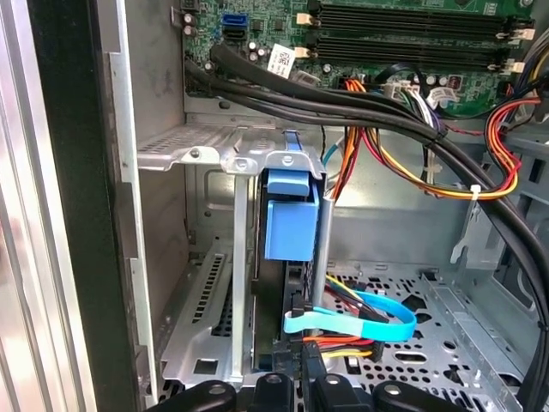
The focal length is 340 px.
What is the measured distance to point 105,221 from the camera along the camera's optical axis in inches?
4.89

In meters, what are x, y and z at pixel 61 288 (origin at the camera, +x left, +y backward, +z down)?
(0.086, -0.135, 0.032)

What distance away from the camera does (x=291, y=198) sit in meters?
0.143

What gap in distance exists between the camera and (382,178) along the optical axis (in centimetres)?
29.8

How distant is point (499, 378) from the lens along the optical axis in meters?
0.198

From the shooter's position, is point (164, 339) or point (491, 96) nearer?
point (164, 339)

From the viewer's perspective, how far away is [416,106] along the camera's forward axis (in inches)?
8.82

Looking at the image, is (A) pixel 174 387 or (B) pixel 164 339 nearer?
(A) pixel 174 387

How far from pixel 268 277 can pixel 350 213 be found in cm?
17.1

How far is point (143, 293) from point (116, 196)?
4.5cm

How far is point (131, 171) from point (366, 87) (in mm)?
182

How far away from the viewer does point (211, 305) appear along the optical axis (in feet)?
0.764

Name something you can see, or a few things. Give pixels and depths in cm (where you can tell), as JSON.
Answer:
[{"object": "disk", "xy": [292, 215], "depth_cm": 14.1}, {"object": "light-blue flat cable", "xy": [360, 322]}, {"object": "metal drive cage", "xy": [215, 146]}]

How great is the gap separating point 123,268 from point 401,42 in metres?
0.231

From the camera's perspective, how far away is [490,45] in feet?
0.781

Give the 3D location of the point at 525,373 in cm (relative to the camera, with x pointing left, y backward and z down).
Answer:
(-16.0, -21.4, 10.5)

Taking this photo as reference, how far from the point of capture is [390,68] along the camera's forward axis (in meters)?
0.220

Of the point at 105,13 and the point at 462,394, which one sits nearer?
the point at 105,13
